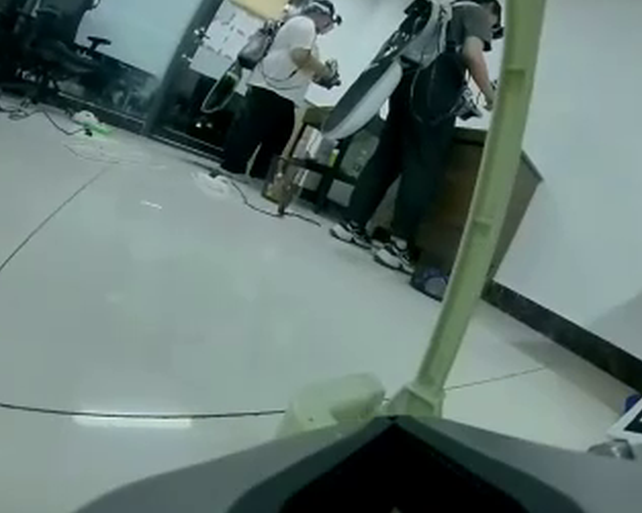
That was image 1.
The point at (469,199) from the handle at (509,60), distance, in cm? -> ~125.0 centimetres
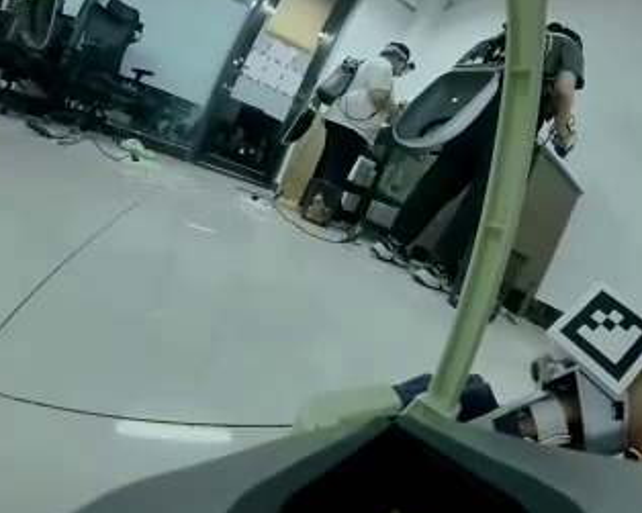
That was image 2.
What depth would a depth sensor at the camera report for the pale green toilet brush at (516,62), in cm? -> ~10.4 centimetres
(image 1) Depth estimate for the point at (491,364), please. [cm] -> ~55.8 centimetres
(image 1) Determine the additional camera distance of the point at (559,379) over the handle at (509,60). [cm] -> ~50.6 centimetres
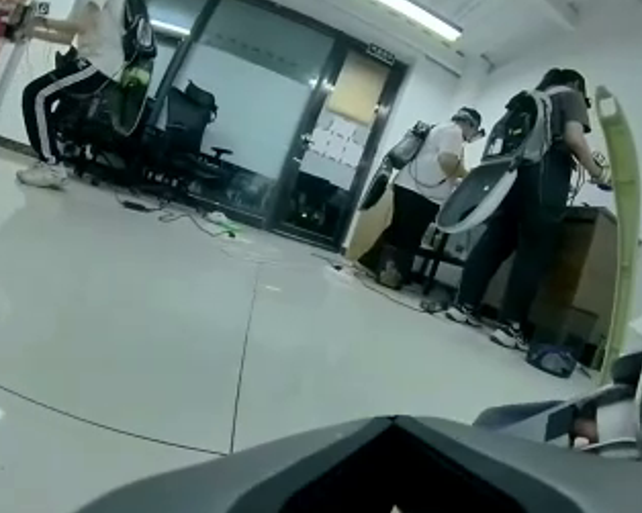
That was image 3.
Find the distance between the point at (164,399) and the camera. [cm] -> ~30.4 centimetres
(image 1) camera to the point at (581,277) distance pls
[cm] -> ~110.1 centimetres
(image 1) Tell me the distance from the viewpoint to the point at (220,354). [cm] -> ~31.6 centimetres
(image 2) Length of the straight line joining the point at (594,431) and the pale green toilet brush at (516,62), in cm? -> ~20.7 centimetres
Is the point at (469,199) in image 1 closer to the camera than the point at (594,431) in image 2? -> no
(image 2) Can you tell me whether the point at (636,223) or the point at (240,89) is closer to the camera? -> the point at (636,223)
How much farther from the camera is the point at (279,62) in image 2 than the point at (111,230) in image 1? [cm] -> 259.1 centimetres
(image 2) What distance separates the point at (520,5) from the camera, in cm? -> ~9.7 centimetres
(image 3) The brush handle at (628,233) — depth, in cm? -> ~17.5 centimetres
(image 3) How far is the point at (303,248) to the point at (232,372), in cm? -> ~235.8 centimetres
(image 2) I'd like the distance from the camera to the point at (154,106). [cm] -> ~289.8 centimetres
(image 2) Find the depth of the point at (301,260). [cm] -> ~87.1 centimetres
